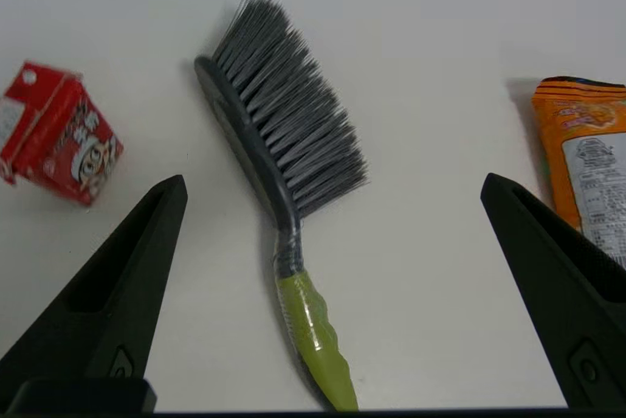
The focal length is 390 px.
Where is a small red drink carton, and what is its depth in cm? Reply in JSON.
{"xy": [46, 141], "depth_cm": 18.3}
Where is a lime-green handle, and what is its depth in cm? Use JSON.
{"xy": [313, 330], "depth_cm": 24.8}
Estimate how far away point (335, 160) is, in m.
0.262
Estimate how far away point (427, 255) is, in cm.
30.7
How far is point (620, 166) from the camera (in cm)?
30.9
